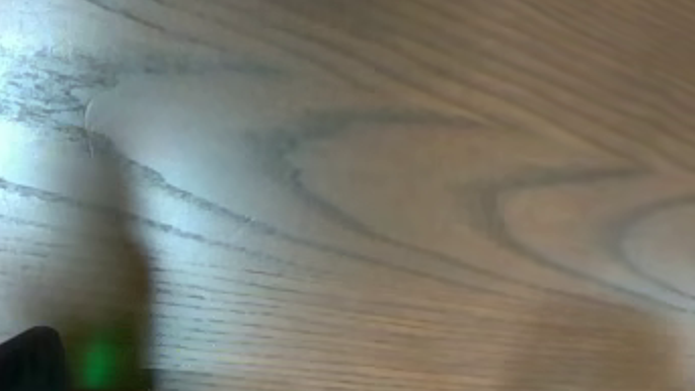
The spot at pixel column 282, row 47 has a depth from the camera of 25 centimeters.
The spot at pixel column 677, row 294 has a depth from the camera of 43 centimeters.
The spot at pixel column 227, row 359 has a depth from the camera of 34 centimeters.
